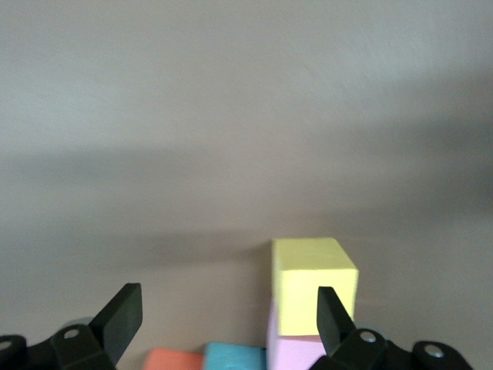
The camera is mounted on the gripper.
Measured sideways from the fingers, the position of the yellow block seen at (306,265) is 5.6 cm right.
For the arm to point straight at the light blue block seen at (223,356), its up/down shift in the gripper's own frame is 12.2 cm down.
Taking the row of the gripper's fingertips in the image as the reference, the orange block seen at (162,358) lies below it.
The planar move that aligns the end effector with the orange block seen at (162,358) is 8.1 cm left and 12.9 cm down.
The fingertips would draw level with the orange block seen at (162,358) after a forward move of 13.6 cm.
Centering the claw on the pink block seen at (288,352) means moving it 4.3 cm right and 8.2 cm down.
